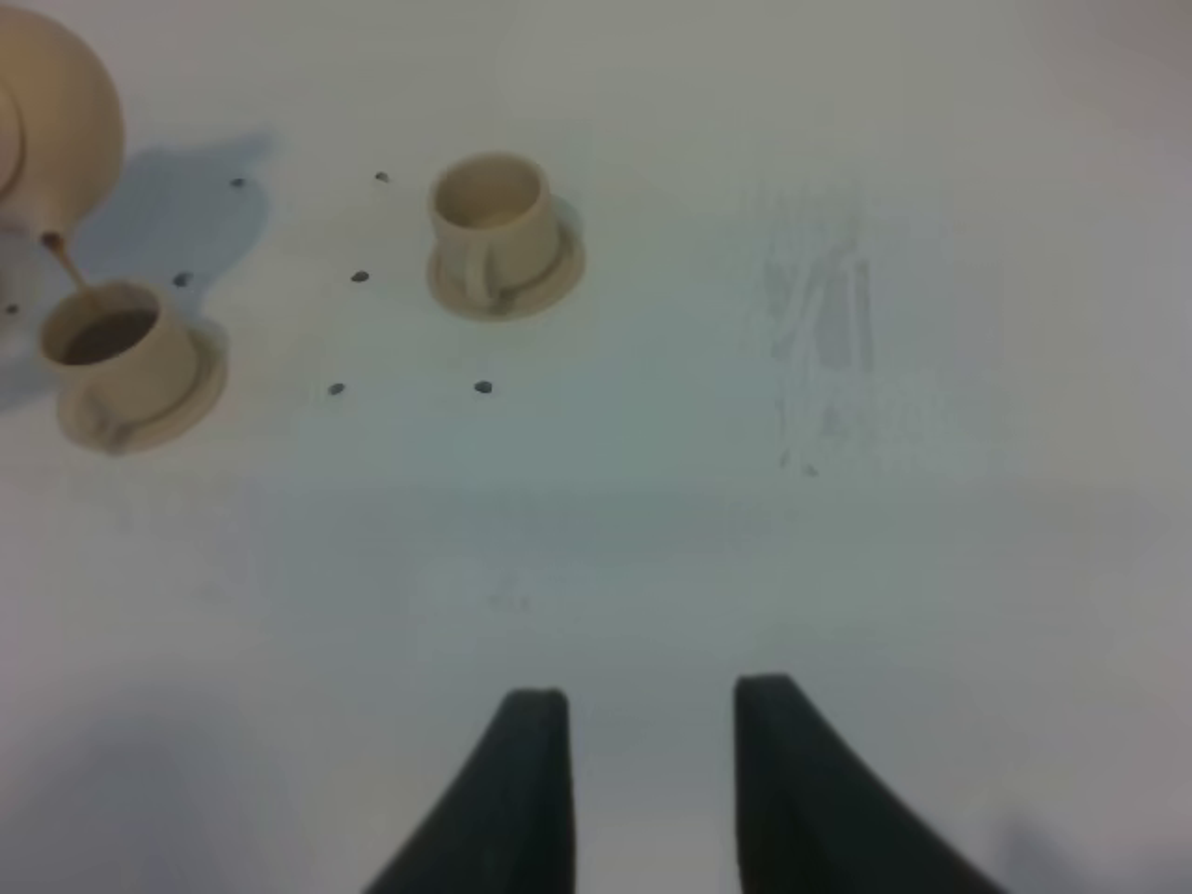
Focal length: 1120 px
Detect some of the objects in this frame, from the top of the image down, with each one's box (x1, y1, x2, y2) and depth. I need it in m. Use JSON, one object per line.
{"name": "beige teapot", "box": [0, 6, 125, 242], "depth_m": 0.410}
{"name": "beige cup", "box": [428, 153, 581, 315], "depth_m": 0.467}
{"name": "beige saucer", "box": [428, 225, 585, 322], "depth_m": 0.493}
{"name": "beige cup", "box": [41, 281, 203, 451], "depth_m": 0.438}
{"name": "beige saucer", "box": [58, 328, 227, 454], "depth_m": 0.458}

